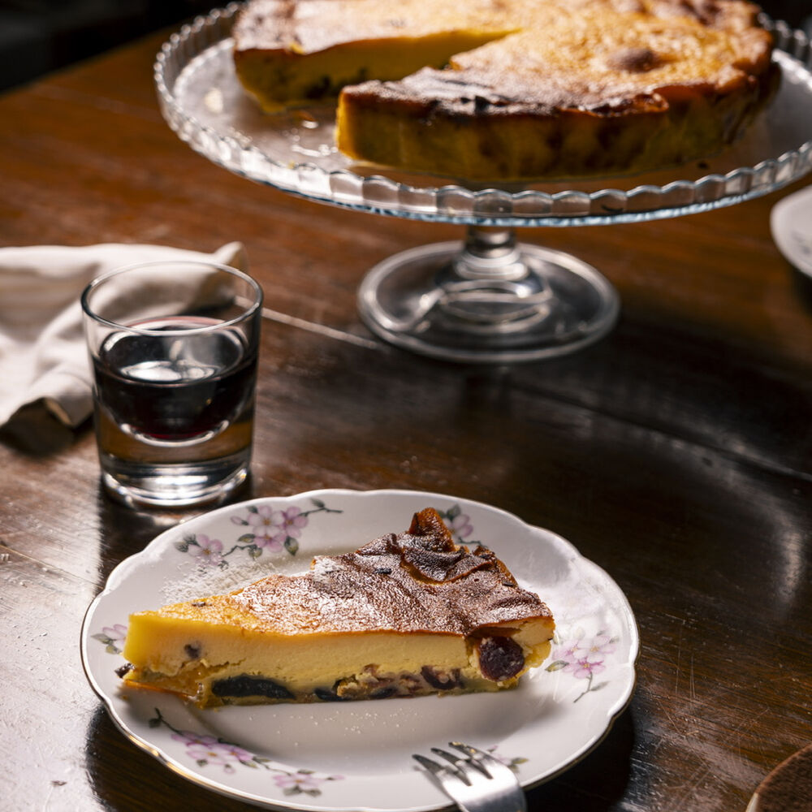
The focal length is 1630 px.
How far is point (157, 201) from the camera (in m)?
0.811
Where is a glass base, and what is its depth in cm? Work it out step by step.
Pixel: (487, 300)
Edge pixels: (358, 297), (619, 304)
Span in the image = sqrt((619 - 358)^2 + (304 - 297)^2) = 261 px
Actual span ≈ 11.7 cm
Distance from the camera = focal length * actual span / span in the image = 1630 * 11.7 / 261 = 73.1 cm
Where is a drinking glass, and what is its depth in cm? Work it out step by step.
Pixel: (174, 380)
Edge pixels: (169, 507), (174, 261)
Span in the image = sqrt((174 - 169)^2 + (507 - 261)^2) = 246 px
Actual span ≈ 8.6 cm
Distance from the camera = focal length * actual span / span in the image = 1630 * 8.6 / 246 = 57.0 cm
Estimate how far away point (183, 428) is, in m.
0.564
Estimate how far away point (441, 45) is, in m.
0.727
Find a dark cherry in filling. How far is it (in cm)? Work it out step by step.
Pixel: (250, 688)
Edge pixels: (211, 684), (292, 694)
Span in the image = sqrt((292 - 211)^2 + (694 - 684)^2) = 82 px
Actual span ≈ 2.4 cm
Distance from the camera = focal length * actual span / span in the image = 1630 * 2.4 / 82 = 47.7 cm
